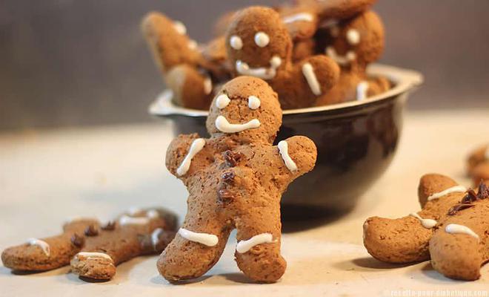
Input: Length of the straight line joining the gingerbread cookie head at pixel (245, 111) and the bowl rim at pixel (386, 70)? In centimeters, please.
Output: Approximately 13.8 centimeters.
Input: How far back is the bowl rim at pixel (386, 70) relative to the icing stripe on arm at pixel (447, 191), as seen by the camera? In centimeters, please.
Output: Approximately 9.8 centimeters.
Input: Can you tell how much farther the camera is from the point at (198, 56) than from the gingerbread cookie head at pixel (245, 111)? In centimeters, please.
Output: Approximately 9.5 centimeters.
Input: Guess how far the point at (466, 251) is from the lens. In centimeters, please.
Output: Approximately 41.5 centimeters.
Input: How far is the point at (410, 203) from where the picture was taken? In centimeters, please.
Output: Approximately 53.6 centimeters.
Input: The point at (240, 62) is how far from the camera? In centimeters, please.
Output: Approximately 48.4 centimeters.
